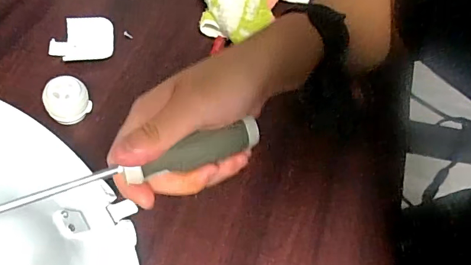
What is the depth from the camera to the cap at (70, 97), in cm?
44.4
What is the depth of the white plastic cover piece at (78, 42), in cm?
52.7
